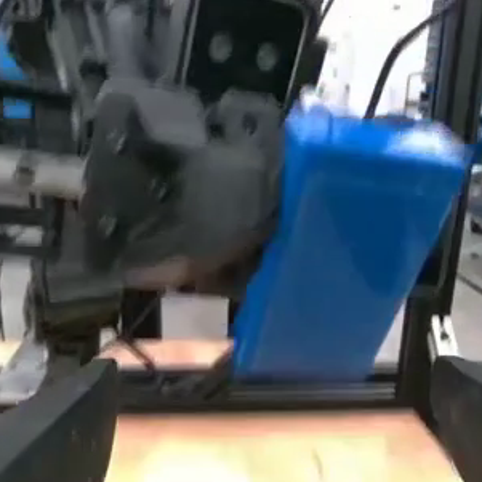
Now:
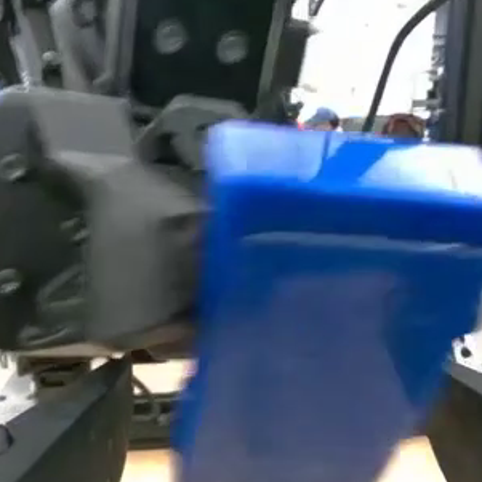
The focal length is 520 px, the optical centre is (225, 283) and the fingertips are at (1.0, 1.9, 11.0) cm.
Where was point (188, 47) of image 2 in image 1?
[234, 55]
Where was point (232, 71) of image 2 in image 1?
[264, 74]
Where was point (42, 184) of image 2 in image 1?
[134, 156]
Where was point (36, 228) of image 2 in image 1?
[128, 187]
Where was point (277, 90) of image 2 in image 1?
[299, 89]
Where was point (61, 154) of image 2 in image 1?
[159, 133]
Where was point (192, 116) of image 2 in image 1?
[234, 109]
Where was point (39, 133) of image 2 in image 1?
[141, 118]
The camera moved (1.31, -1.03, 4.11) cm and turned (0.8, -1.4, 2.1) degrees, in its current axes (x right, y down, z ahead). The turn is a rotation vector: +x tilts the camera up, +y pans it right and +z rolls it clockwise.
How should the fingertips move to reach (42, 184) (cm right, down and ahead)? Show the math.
Same point in image 1: (134, 156)
Lens distortion: small
Corrected for the turn = (134, 156) rotated by (-0.8, 1.4, -2.1) degrees = (143, 167)
Shift in x = 143 − 42 = 101 px
Pixels from centre = 143 − 225 = -82 px
Depth = (focal length × move right − pixels from centre × move ahead) ÷ shift = (520 × 1.31 − (-82) × 4.11) ÷ 101 = (681.2 − (-337.02)) ÷ 101 = 1018.22 ÷ 101 = 10.1 cm
Right of the camera = (x − centre x) × depth ÷ focal length = (42 − 225) × 10.1 ÷ 520 = -3.6 cm
Down from the camera = (y − centre y) × depth ÷ focal length = (184 − 283) × 10.1 ÷ 520 = -1.9 cm
Offset = (right, down, depth) − fingertips = (-3.6, -1.9, 10.1) − (1.0, 1.9, 11.0) = (-4.6, -3.8, -0.9) cm
Would the fingertips close on that exact spot? no
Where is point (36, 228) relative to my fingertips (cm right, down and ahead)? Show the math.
Same point in image 1: (128, 187)
Lens distortion: small
Corrected for the turn = (128, 187) rotated by (-0.8, 1.4, -2.1) degrees = (138, 198)
Shift in x = 138 − 36 = 102 px
Pixels from centre = 138 − 225 = -87 px
Depth = (focal length × move right − pixels from centre × move ahead) ÷ shift = (520 × 1.31 − (-87) × 4.11) ÷ 102 = (681.2 − (-357.57)) ÷ 102 = 1038.77 ÷ 102 = 10.2 cm
Right of the camera = (x − centre x) × depth ÷ focal length = (36 − 225) × 10.2 ÷ 520 = -3.7 cm
Down from the camera = (y − centre y) × depth ÷ focal length = (228 − 283) × 10.2 ÷ 520 = -1.1 cm
Offset = (right, down, depth) − fingertips = (-3.7, -1.1, 10.2) − (1.0, 1.9, 11.0) = (-4.7, -3.0, -0.8) cm
Would the fingertips close on that exact spot? no
